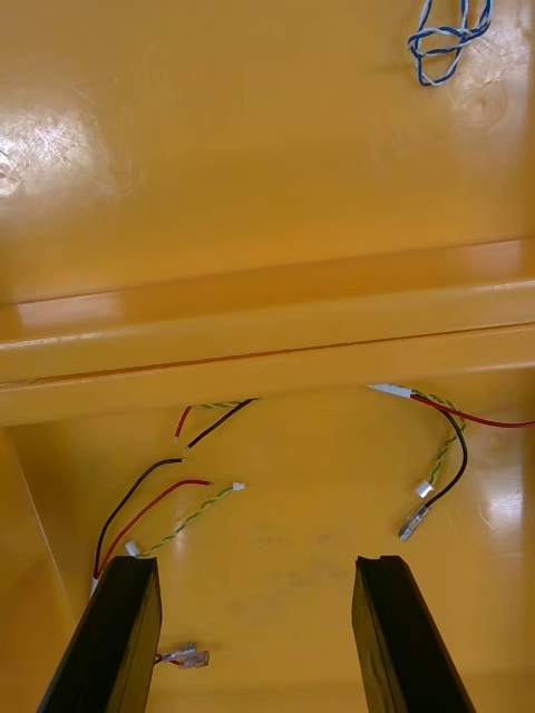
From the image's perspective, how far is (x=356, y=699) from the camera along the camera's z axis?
11.17 inches

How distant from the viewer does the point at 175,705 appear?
29.2cm

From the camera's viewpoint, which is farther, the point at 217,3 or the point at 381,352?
the point at 217,3

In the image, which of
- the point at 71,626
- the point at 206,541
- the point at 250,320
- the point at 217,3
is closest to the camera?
the point at 250,320

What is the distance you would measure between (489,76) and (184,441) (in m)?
0.211

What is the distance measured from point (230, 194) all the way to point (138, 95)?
0.054 metres

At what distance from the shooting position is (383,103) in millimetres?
178

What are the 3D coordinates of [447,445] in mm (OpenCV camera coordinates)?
(97, 46, 224)

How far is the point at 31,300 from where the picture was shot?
21.2cm

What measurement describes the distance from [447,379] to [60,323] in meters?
0.174

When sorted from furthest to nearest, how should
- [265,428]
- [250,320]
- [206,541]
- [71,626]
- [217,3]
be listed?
[71,626]
[206,541]
[265,428]
[217,3]
[250,320]

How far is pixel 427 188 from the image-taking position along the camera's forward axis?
188 millimetres

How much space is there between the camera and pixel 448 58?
0.171 metres

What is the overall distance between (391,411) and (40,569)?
0.712 ft

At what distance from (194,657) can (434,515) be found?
0.170m

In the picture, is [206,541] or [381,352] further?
[206,541]

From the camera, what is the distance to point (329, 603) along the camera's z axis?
10.22 inches

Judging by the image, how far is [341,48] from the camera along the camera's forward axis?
172 millimetres

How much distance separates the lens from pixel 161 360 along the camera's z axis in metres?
0.150

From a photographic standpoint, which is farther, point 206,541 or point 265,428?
point 206,541

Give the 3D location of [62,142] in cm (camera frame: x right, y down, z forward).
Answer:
(-8.4, -9.2, 18.8)

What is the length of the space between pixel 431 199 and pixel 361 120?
0.147ft

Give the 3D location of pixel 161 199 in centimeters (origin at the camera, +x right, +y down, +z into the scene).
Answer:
(-4.3, -6.9, 19.4)
